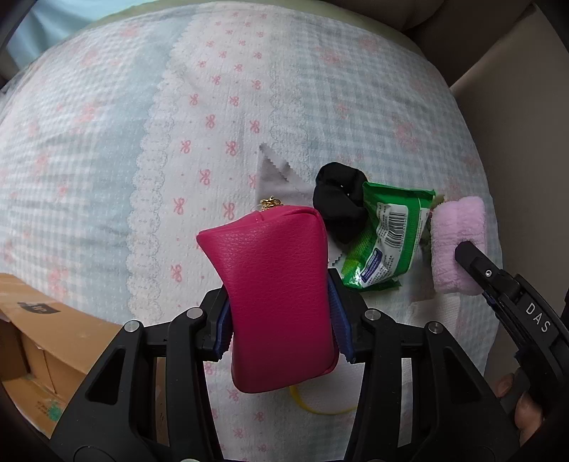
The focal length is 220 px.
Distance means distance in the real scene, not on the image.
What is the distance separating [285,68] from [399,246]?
0.807 feet

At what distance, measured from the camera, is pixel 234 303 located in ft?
0.280

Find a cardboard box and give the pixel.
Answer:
(35, 338)

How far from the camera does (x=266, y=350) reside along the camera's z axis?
0.086 m

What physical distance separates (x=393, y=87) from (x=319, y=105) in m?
0.147

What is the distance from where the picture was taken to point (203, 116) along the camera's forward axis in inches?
8.03

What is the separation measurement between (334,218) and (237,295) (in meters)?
0.114

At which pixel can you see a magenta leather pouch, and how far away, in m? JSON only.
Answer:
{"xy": [277, 284], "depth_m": 0.091}

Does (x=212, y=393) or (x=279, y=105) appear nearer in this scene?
(x=212, y=393)

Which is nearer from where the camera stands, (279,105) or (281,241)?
(281,241)

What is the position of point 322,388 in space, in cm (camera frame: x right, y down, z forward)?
(3.7, 16.9, 16.6)

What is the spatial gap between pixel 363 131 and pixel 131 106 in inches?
11.21

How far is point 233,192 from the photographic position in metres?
0.197

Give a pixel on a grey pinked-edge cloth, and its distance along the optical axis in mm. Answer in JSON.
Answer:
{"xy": [280, 181], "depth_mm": 205}

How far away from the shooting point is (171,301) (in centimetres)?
16.9

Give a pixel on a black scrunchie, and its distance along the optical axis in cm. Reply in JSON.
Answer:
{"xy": [338, 210], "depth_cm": 17.6}

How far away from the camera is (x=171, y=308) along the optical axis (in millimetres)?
168

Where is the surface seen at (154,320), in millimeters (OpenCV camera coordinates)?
(-122, 97, 162)

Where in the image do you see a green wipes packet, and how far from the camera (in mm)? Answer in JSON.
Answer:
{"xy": [388, 238], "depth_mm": 155}

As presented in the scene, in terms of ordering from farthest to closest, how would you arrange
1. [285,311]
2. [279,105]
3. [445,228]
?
[279,105] → [445,228] → [285,311]

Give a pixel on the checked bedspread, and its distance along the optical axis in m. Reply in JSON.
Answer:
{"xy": [106, 142], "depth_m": 0.178}

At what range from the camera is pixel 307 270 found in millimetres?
96

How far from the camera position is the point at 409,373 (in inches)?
7.18
